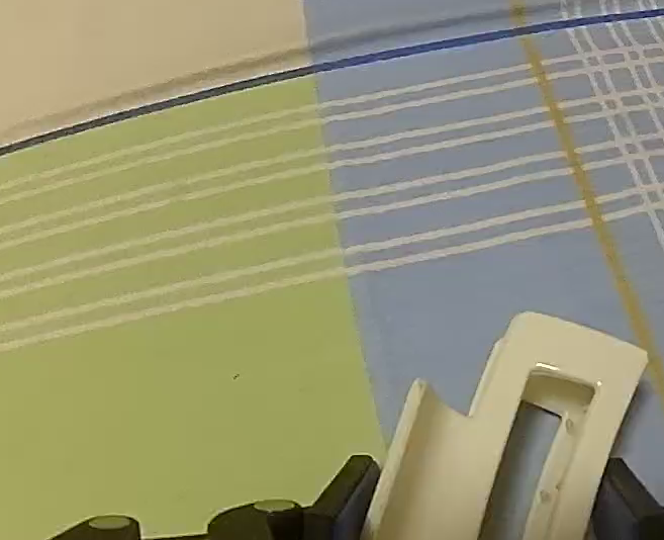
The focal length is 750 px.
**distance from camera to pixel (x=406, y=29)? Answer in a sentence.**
The distance between the camera and pixel (x=406, y=29) comes out to 24.1 cm.

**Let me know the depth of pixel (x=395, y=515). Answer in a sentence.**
Pixel (x=395, y=515) is at a depth of 13.5 cm.

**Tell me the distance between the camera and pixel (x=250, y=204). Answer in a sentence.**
Looking through the camera, pixel (x=250, y=204) is about 21.8 cm away.

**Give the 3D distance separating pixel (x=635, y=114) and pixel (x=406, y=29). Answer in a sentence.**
The vector from pixel (x=635, y=114) to pixel (x=406, y=29) has a length of 8.0 cm.

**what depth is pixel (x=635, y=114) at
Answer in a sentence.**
Seen from the camera, pixel (x=635, y=114) lies at a depth of 21.4 cm.

